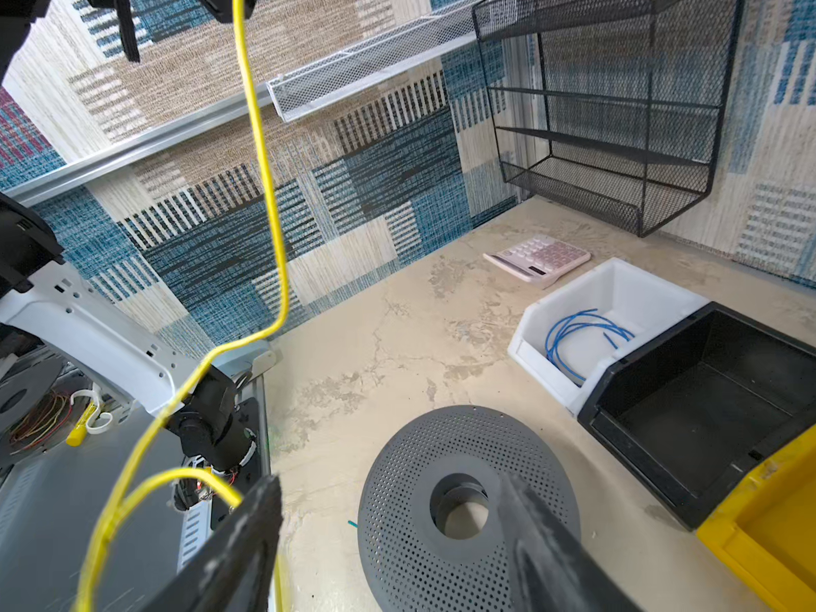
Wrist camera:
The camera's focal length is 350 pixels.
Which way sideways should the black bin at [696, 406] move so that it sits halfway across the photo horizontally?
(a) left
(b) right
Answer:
(a) left
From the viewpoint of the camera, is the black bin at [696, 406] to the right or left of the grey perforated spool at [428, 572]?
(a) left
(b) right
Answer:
(b) right
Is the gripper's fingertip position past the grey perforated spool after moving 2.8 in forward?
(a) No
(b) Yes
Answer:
(a) No
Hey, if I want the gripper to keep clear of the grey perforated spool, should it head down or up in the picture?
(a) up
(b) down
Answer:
(a) up
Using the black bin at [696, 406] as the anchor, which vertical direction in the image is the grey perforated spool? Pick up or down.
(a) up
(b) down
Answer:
(b) down
